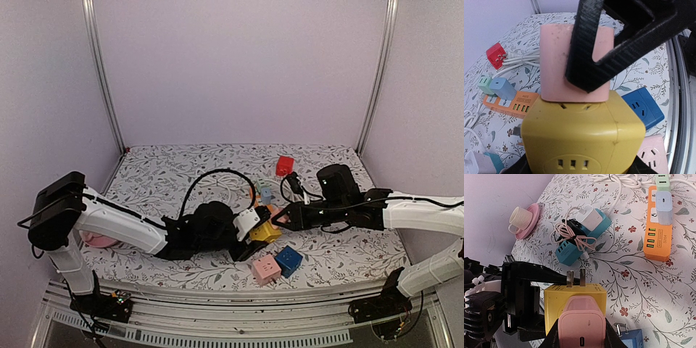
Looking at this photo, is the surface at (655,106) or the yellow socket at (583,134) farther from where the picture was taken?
the surface at (655,106)

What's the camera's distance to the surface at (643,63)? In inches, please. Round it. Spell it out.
eleven inches

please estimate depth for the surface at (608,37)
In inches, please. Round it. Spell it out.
two inches

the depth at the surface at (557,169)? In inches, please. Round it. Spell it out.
two inches

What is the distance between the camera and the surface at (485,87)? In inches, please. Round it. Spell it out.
eight inches

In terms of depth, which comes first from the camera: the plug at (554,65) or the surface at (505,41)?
the plug at (554,65)

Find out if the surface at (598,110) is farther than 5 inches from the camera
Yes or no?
no

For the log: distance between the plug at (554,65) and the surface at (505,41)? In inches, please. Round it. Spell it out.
twenty-two inches

